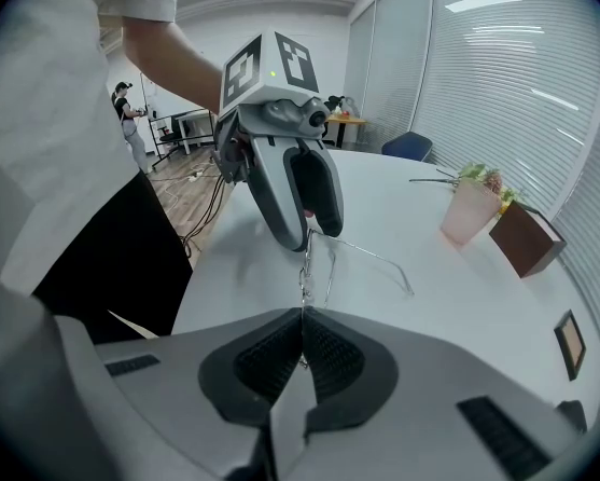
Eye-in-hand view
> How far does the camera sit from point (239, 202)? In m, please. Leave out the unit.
0.270
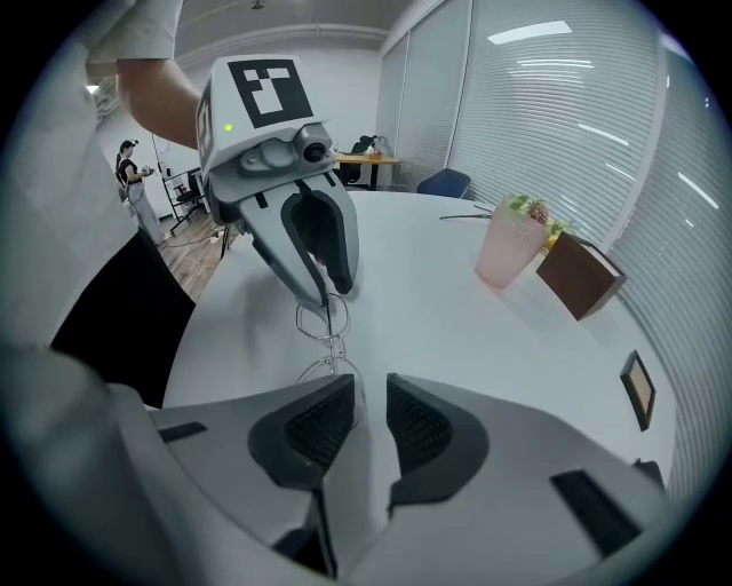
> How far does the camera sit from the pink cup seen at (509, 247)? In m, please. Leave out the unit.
0.172
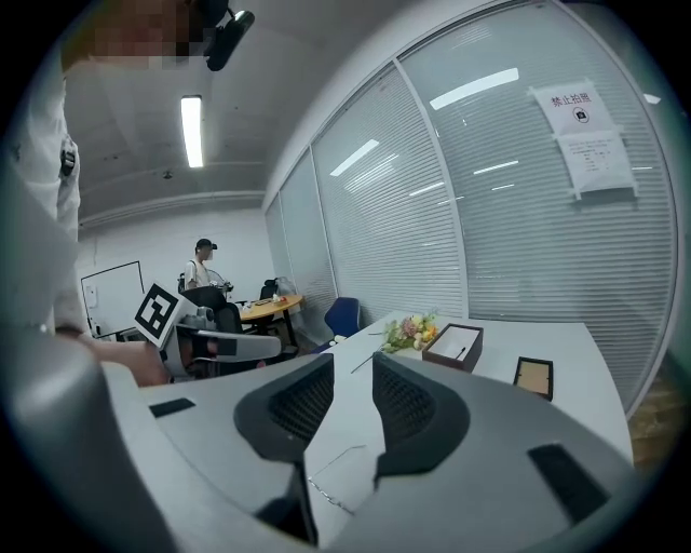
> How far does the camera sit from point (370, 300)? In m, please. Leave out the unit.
1.222
